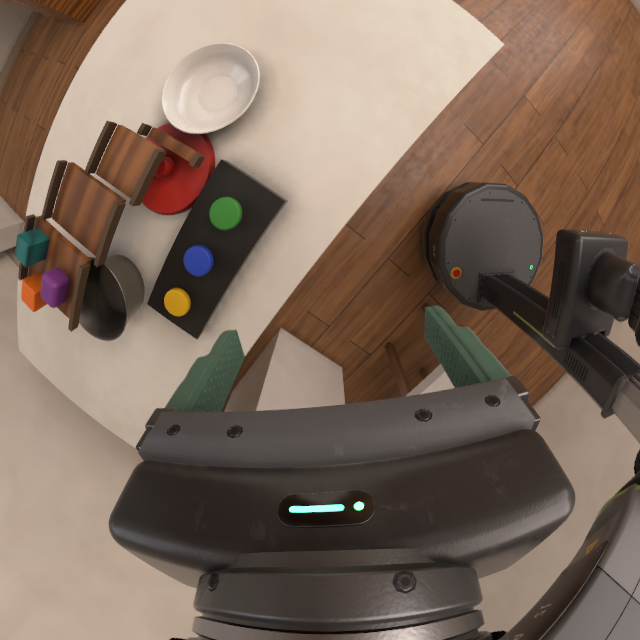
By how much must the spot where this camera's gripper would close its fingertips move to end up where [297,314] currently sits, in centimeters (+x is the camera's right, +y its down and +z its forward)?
(-11.8, -3.5, 122.4)

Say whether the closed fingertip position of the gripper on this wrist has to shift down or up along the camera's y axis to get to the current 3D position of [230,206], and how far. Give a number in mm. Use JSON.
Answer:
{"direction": "up", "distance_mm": 192}

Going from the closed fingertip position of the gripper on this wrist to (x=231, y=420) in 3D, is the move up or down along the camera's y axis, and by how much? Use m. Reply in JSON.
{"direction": "down", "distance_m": 0.021}

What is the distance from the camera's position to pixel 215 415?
7.7 centimetres

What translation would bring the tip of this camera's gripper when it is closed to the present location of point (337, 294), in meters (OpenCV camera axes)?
(0.077, -0.129, 1.175)

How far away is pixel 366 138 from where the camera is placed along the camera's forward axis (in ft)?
1.390

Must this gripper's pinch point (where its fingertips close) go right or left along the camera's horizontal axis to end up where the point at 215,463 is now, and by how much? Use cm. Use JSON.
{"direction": "left", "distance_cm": 3.3}

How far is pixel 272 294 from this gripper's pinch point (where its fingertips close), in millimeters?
410

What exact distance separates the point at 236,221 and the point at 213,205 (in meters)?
0.049

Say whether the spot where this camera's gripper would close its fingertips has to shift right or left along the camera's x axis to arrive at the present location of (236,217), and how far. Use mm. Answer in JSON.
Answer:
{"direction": "left", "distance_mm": 143}

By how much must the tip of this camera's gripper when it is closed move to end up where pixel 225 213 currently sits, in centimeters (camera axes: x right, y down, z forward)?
(-16.2, -18.2, 25.8)

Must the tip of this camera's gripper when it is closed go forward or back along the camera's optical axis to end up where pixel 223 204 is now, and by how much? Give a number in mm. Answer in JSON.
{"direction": "forward", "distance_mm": 251}

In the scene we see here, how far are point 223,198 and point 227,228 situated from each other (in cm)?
5.1

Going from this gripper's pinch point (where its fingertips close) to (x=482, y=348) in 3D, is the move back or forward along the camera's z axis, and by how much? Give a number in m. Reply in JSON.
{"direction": "back", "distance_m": 0.055}

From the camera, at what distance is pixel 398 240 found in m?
1.218

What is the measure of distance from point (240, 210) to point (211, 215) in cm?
5.1

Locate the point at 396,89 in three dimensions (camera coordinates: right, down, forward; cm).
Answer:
(13.9, -41.8, 37.7)

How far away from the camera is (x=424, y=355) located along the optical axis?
148.0cm

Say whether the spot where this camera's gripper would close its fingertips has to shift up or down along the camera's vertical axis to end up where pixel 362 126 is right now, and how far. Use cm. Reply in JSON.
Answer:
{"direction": "up", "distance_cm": 35.1}

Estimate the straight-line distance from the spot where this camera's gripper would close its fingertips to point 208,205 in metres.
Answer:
0.409
